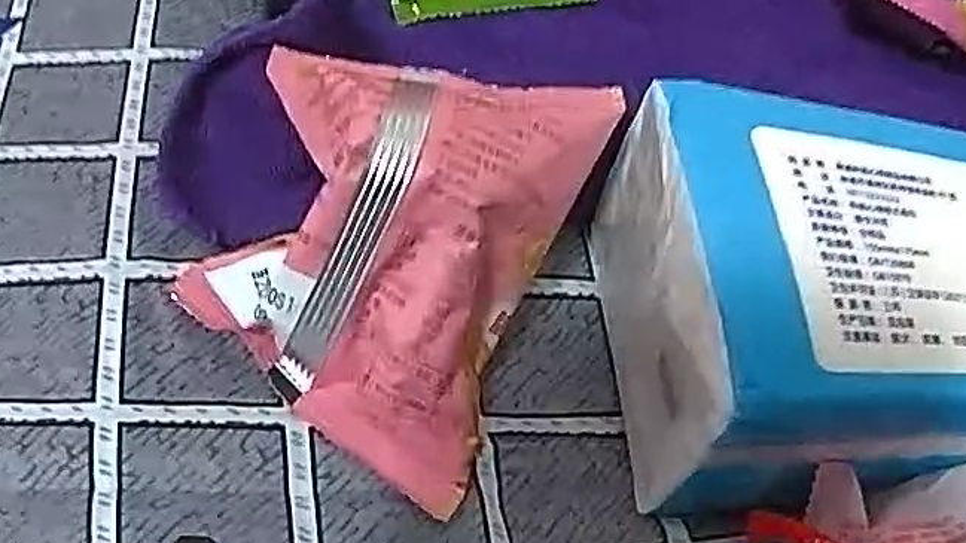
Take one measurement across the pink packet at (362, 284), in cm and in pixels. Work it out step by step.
Physical span ≈ 8.2 cm
Endpoints: (305, 422), (451, 75)
Span in pixels = sqrt((451 - 305)^2 + (422 - 75)^2) = 376 px
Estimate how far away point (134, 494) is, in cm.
18.1
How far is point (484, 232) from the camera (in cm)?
18.3
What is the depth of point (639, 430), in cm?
21.2
